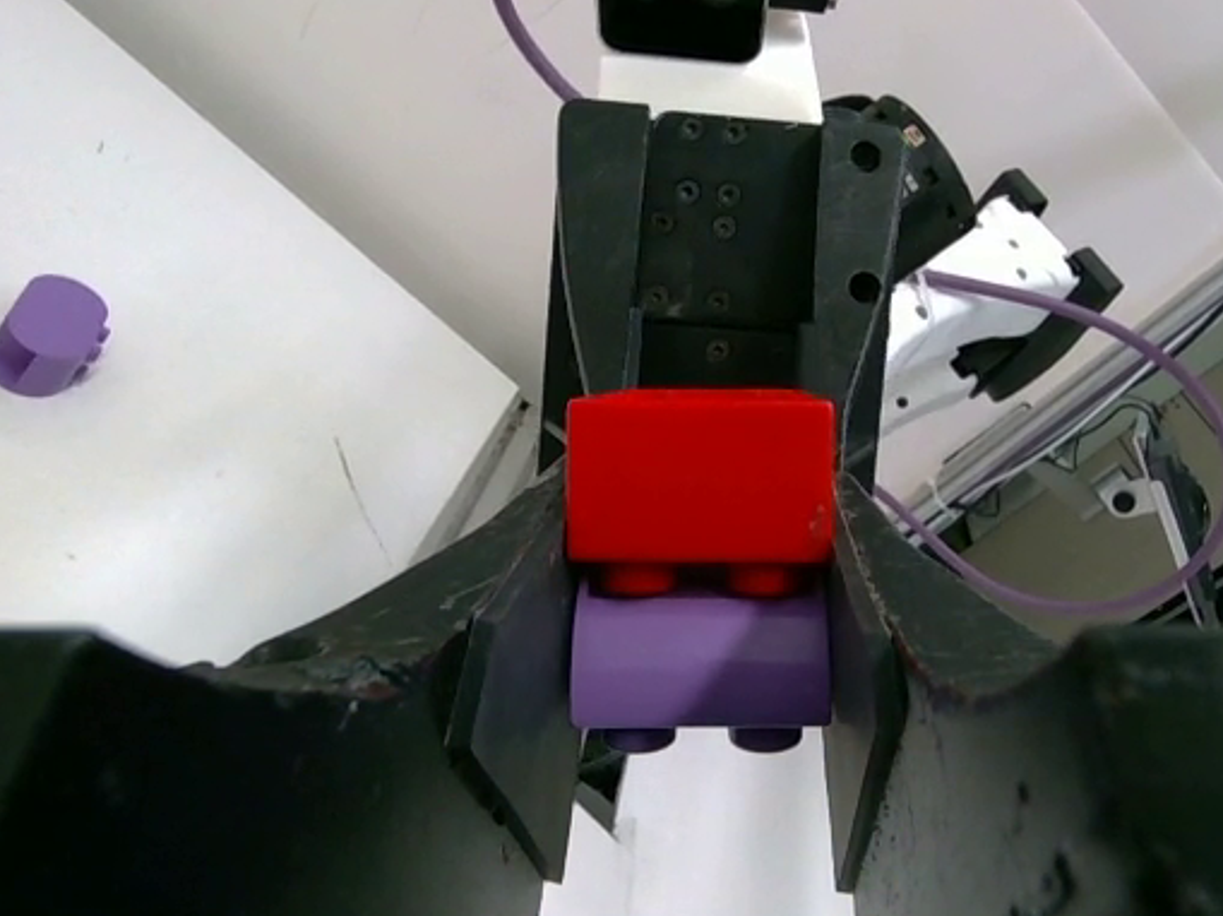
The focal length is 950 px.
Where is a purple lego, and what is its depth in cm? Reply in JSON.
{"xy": [700, 659], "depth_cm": 10.9}
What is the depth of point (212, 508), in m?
0.512
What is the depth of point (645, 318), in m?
0.232
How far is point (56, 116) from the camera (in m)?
0.624
